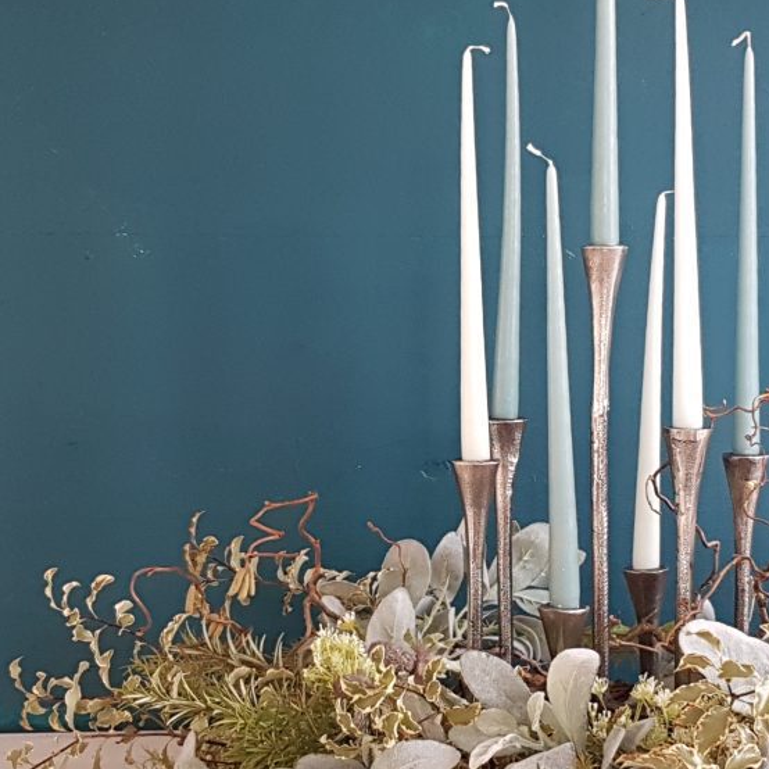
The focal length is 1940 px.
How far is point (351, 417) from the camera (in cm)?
160.3
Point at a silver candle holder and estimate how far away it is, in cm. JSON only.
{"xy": [600, 435], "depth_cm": 126.7}
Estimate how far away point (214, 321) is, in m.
1.591
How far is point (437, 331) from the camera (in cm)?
160.0
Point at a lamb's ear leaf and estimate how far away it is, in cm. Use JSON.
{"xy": [572, 691], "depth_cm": 115.6}
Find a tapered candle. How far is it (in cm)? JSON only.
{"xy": [560, 412], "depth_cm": 125.1}
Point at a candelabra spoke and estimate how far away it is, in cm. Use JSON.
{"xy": [503, 525], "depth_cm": 129.2}
